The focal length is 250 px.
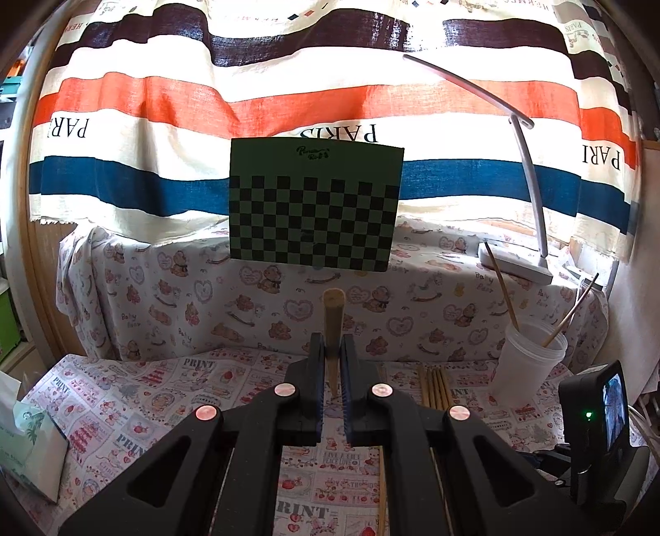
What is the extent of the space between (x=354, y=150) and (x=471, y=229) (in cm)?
27.9

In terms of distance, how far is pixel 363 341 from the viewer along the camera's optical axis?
1.078 feet

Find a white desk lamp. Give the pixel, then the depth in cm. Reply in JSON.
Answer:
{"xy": [520, 256], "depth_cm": 31.9}

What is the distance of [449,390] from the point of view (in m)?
0.287

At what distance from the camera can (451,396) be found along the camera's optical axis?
0.275 meters

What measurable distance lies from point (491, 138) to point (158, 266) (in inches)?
21.33

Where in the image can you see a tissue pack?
(29, 450)

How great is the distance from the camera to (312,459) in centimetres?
19.2

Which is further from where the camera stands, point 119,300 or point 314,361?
point 119,300

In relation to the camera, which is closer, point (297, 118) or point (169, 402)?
point (169, 402)

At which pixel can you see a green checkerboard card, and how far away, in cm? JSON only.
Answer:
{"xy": [316, 210], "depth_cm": 24.4}

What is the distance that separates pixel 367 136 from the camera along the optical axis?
0.353 m

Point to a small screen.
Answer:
[598, 421]

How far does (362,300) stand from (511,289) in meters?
0.220

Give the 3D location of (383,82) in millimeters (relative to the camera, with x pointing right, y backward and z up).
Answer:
(88, -314, 311)

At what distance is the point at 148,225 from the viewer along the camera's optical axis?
0.281 m

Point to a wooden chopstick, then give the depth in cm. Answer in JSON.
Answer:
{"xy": [333, 318], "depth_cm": 10.1}

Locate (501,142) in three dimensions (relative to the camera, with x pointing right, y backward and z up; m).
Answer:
(0.280, -0.297, 0.215)

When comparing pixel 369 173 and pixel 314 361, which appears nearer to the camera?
pixel 314 361

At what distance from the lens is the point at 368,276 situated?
0.293m

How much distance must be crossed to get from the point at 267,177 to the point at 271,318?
175 mm

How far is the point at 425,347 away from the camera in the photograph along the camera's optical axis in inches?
13.09
